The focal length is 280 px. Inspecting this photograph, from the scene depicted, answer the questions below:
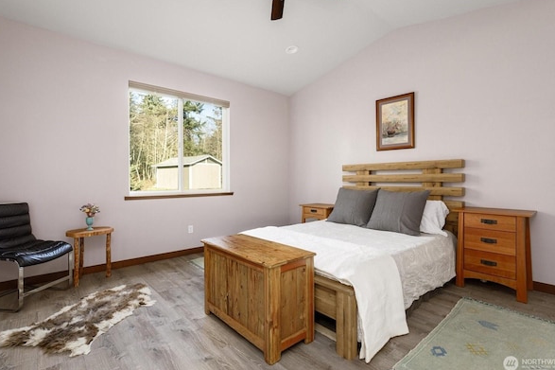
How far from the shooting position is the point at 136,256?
11.8 feet

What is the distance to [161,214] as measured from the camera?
377cm

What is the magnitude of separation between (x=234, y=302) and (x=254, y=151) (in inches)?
121

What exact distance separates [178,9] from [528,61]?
139 inches

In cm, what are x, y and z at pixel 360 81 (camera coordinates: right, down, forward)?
(121, -151, 413)

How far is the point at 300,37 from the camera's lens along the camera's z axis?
3.59m

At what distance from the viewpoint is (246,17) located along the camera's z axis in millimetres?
3133

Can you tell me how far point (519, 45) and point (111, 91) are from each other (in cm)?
443

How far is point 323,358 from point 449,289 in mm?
1771

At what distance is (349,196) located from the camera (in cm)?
359

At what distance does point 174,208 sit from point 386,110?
3180mm

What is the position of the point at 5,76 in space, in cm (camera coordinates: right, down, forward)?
(-267, -107, 273)

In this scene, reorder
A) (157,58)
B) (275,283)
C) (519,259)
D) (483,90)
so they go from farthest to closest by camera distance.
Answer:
(157,58) → (483,90) → (519,259) → (275,283)

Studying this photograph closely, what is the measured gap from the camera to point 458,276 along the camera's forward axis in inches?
113

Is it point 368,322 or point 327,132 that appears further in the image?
point 327,132

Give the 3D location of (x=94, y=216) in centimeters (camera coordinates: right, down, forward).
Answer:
(-212, 36, 325)

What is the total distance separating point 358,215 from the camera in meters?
3.36

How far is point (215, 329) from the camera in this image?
82.9 inches

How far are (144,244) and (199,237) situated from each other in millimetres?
767

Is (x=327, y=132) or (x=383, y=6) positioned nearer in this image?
(x=383, y=6)

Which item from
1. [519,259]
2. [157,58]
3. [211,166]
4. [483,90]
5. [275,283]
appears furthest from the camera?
[211,166]

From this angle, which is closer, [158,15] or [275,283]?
[275,283]

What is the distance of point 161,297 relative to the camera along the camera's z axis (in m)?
2.66
